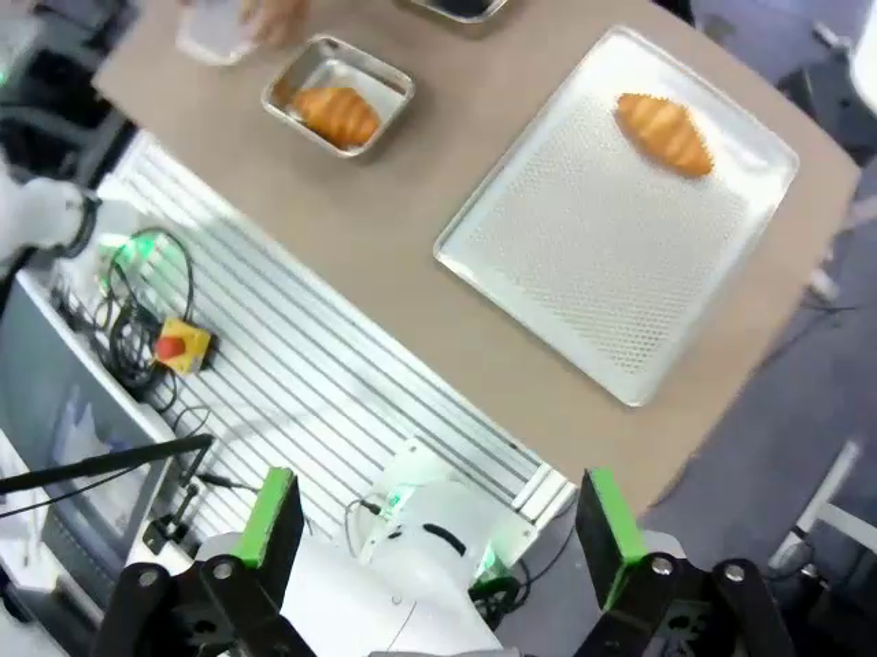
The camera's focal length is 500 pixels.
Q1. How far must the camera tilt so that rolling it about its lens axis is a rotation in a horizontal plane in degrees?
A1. Approximately 10 deg

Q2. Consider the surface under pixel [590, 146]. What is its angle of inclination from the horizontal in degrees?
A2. Approximately 1 deg

